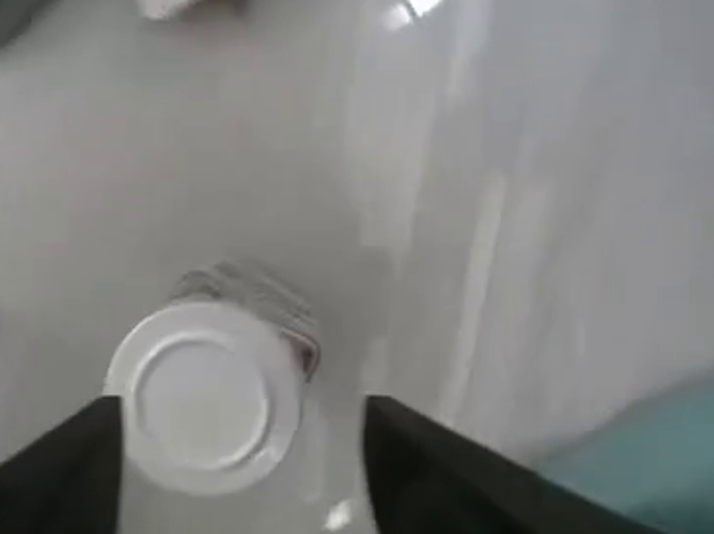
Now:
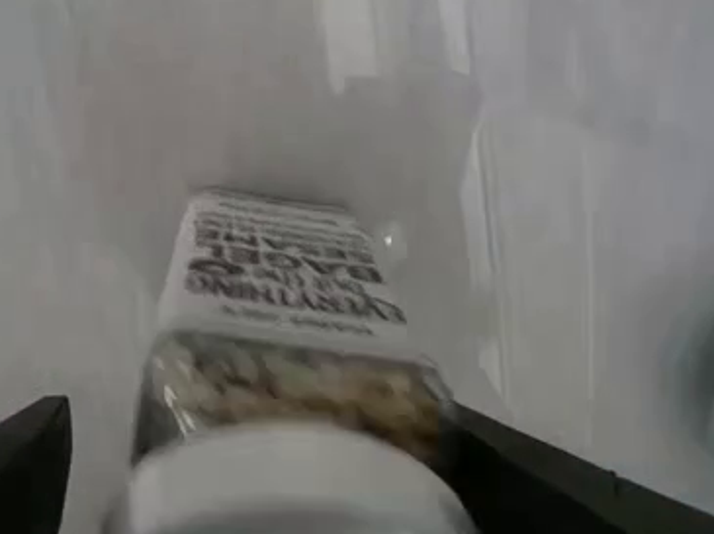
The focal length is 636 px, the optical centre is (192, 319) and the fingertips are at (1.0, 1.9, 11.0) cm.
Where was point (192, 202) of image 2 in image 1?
[222, 257]
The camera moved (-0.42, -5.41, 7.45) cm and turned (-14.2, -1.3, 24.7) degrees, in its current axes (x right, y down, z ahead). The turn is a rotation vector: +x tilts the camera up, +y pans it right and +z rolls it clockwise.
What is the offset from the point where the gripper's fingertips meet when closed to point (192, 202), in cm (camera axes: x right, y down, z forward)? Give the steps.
Match in image 1: (222, 257)
Lens distortion: small
Without the rotation = (222, 257) rotated by (14.2, 1.3, -24.7) degrees = (173, 85)
Shift in y = 85 - 202 = -117 px
Pixels from centre = 85 - 319 = -234 px
Depth = (focal length * move down - pixels from centre * move ahead) / shift = (636 * (-5.41) - (-234) * 7.45) / (-117) = (-3440.76 - (-1743.3)) / (-117) = -1697.46 / (-117) = 14.5 cm
Right of the camera = (x - centre x) * depth / focal length = (192 - 192) * 14.5 / 636 = 0.0 cm
Down from the camera = (y - centre y) * depth / focal length = (202 - 319) * 14.5 / 636 = -2.7 cm
From the fingertips = (right, down, depth) - fingertips = (0.0, -2.7, 14.5) - (1.0, 1.9, 11.0) = (-1.0, -4.6, 3.5) cm
Would closing now pinch that exact spot? no
